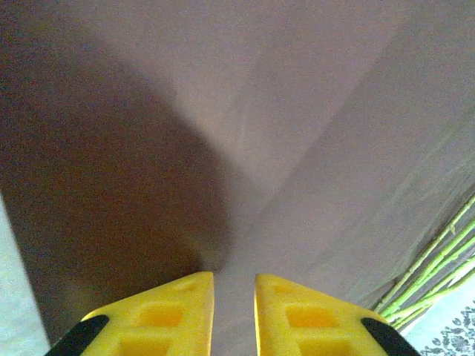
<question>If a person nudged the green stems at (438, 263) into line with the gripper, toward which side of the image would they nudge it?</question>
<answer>left</answer>
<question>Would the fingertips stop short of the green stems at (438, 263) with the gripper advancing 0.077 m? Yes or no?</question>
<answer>yes</answer>
